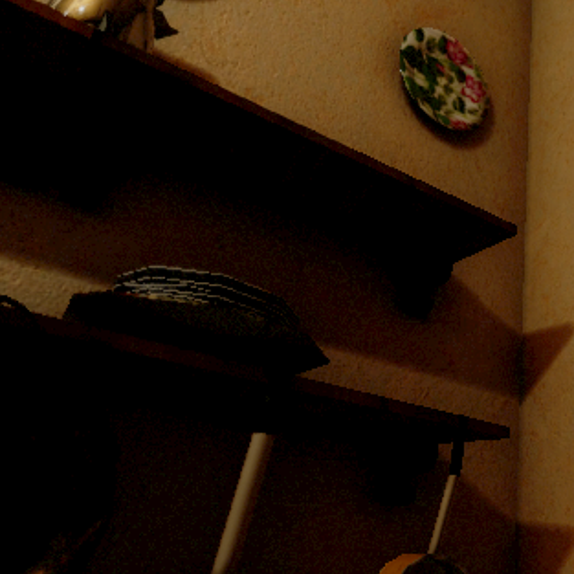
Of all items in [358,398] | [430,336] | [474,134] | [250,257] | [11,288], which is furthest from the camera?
[474,134]

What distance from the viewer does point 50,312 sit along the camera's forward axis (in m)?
1.01

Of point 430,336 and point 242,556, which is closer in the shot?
point 242,556

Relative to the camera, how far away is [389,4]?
1509 mm

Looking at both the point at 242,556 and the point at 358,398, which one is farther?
the point at 242,556

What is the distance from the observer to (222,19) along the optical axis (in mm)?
1285

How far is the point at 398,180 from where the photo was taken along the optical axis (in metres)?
1.00

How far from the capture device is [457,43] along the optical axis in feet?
5.01

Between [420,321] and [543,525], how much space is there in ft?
1.66

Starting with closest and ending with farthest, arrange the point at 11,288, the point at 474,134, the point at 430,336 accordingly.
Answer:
the point at 11,288
the point at 430,336
the point at 474,134

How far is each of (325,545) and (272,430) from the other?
16.0 inches

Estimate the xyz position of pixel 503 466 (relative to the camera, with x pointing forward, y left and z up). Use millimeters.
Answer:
(1278, -499, -410)

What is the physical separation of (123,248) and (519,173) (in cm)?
107

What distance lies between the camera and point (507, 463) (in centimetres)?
128

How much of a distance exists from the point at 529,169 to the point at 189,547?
126 cm

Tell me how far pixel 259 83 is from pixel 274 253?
0.38 m

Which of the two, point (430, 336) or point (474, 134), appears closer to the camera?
point (430, 336)

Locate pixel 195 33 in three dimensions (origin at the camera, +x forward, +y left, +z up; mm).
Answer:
(1249, 173, 519)

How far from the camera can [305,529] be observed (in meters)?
1.07

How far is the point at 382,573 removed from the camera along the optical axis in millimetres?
902

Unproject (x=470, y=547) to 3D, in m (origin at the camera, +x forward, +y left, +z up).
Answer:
(1.19, -0.39, -0.55)

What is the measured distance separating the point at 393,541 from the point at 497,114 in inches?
45.4

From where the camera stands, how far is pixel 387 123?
55.1 inches
